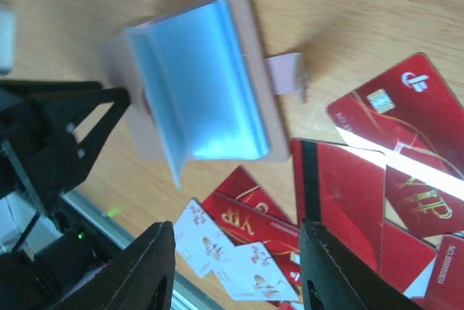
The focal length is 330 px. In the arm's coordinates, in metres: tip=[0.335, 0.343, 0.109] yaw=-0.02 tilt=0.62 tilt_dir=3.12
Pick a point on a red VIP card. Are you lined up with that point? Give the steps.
Red VIP card: pixel (404, 115)
Where the gripper would land, going straight down: (349, 120)
Offset right in the picture ≈ 0.025 m
Offset up in the picture ≈ 0.009 m
Picture right, in the arm's axes = (cos(yaw), sin(yaw)) = (cos(-0.02), sin(-0.02)) = (1.000, -0.020)
Picture up, in the arm's axes = (-sin(yaw), cos(yaw)) = (0.020, 1.000)
Move = offset right * picture right + offset up * picture up = 0.025 * (1.000, -0.020) + 0.009 * (0.020, 1.000) = (0.025, 0.008) m
New position = tip + move = (0.335, 0.343) + (0.025, 0.008) = (0.360, 0.351) m
Length of the move = sqrt(0.025^2 + 0.008^2) = 0.026 m
Lined up (within 0.02 m)? 0.026 >= 0.02, so no
